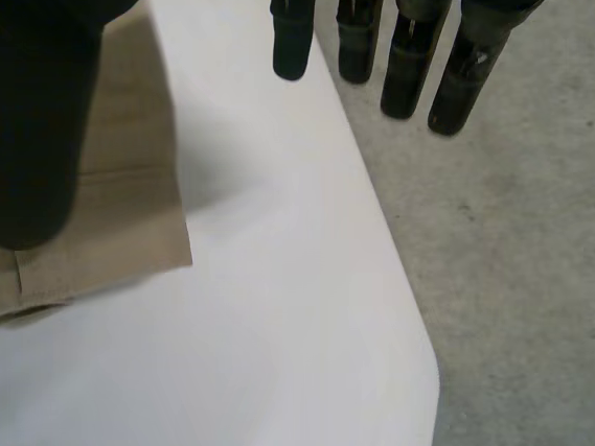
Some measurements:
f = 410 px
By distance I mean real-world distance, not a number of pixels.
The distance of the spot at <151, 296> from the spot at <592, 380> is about 616 mm.
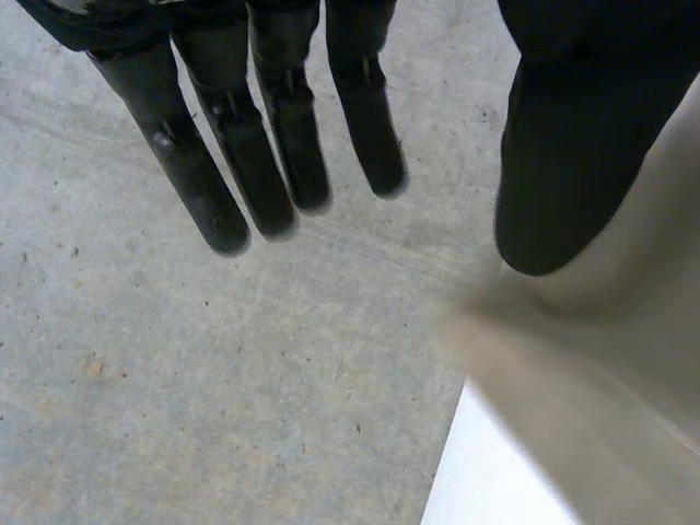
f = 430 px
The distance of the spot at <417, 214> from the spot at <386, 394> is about 219 mm.
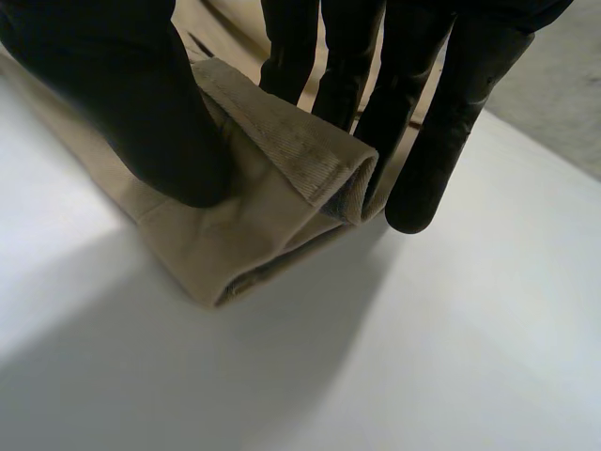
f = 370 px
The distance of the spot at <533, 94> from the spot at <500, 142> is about 152 mm.
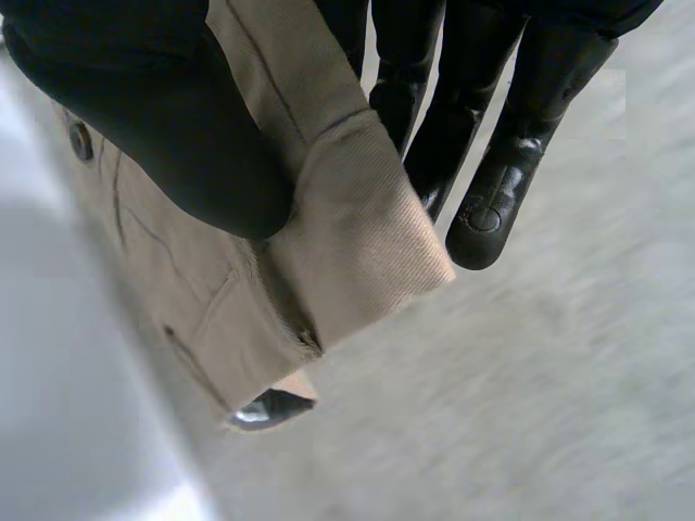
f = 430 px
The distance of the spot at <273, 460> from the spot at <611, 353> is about 500 mm.
